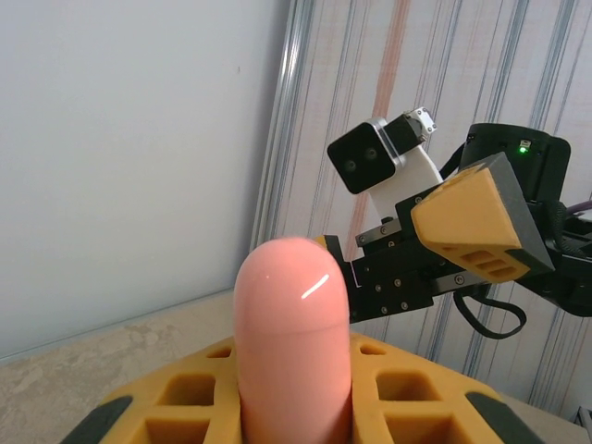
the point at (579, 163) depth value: 62.3 cm
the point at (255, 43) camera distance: 87.0 cm
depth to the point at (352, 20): 82.9 cm
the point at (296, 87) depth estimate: 91.5 cm
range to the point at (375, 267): 24.8 cm
